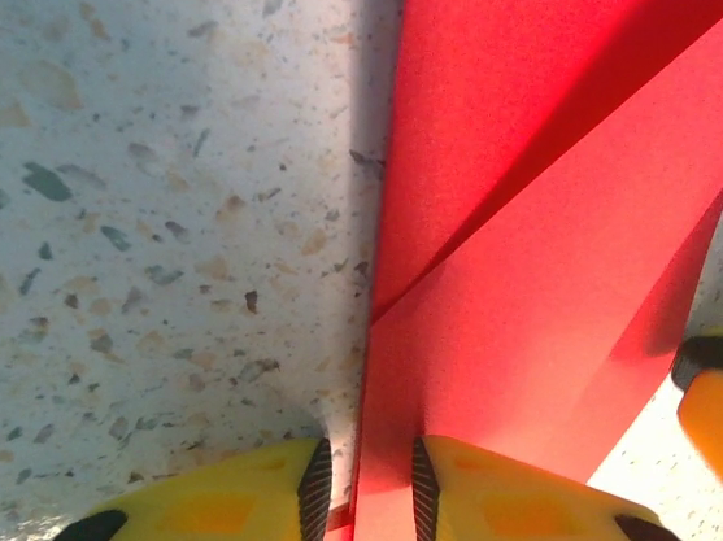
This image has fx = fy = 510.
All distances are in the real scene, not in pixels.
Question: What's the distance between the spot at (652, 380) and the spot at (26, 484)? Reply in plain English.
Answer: About 14.1 centimetres.

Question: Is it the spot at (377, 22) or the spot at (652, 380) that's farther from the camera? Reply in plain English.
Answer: The spot at (652, 380) is the more distant one.

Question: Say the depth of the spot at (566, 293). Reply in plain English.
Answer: The depth is 9.8 centimetres.

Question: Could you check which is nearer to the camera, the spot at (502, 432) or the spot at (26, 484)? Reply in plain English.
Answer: Going with the spot at (26, 484).

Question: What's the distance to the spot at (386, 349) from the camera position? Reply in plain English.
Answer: Approximately 8.4 centimetres.

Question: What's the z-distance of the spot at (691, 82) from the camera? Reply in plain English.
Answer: 9.2 centimetres, roughly.

